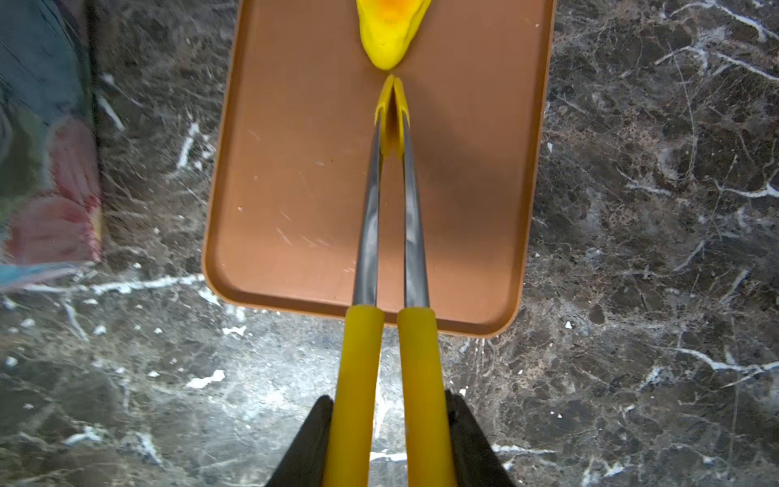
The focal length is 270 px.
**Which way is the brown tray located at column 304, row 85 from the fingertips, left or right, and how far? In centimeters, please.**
7.3 to the left

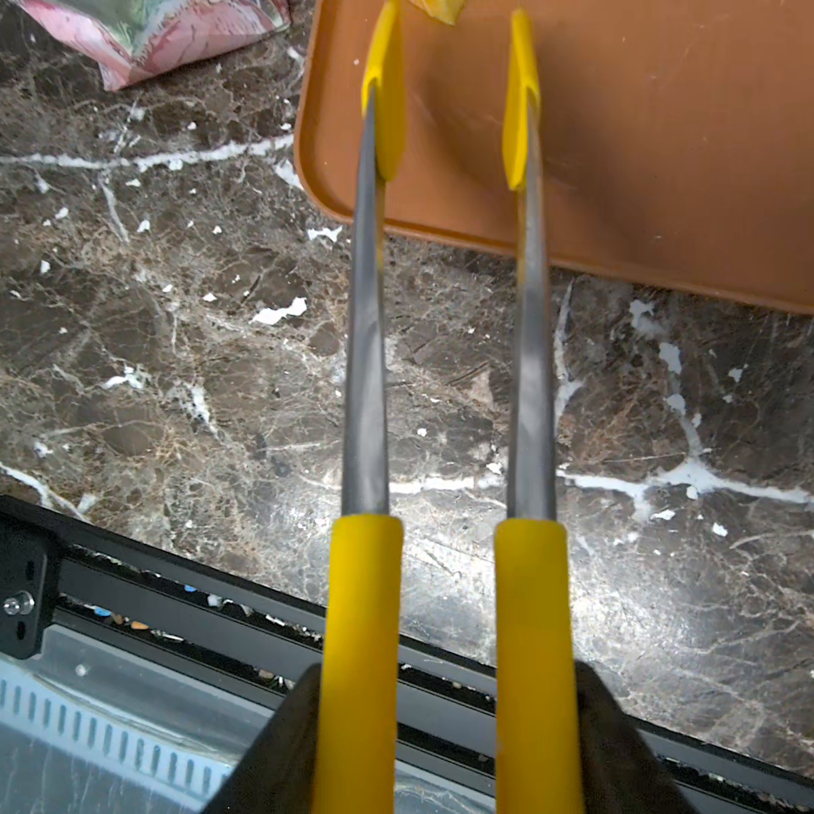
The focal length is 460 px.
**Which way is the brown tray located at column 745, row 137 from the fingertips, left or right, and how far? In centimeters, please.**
12.8 to the right

